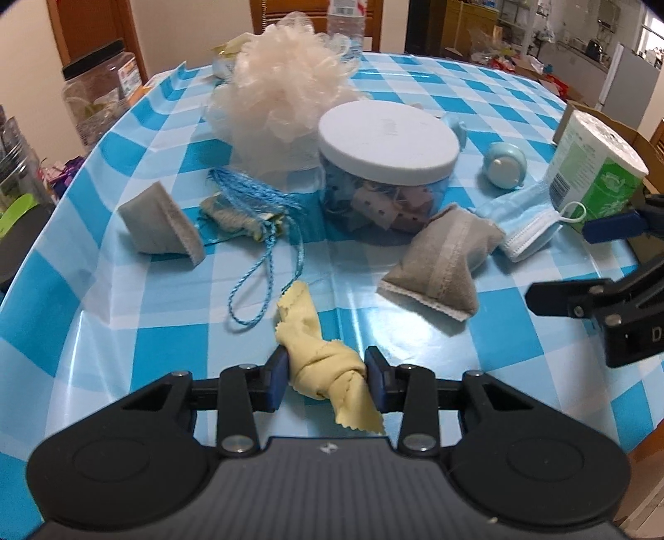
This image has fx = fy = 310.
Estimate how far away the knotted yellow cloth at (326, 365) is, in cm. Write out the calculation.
Physical size ≈ 3.3 cm
Edges: (295, 389), (350, 348)
Apparent size = √((350 − 295)² + (389 − 348)²) = 69 px
Distance = focal length × physical size ÷ apparent size = 310 × 3.3 ÷ 69 = 14.8 cm
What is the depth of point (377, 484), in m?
0.048
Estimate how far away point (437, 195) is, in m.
0.197
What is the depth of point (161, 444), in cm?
5.4
